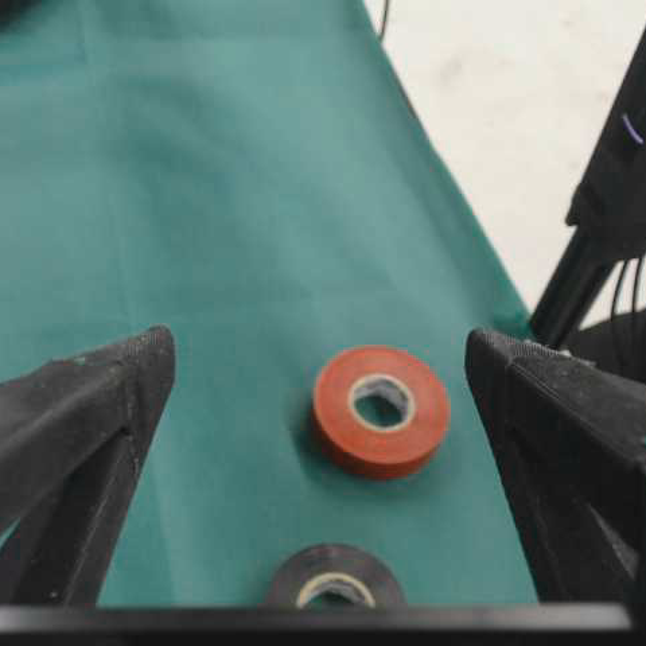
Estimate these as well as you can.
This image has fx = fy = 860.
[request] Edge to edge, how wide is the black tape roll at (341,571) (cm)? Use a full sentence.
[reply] The real width of the black tape roll at (341,571) is roughly 2.3 cm.
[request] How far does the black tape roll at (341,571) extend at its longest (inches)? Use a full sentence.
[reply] Measured end to end, the black tape roll at (341,571) is approximately 2.2 in.
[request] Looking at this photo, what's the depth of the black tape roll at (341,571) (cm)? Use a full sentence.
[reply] The black tape roll at (341,571) sits 40.6 cm from the camera.
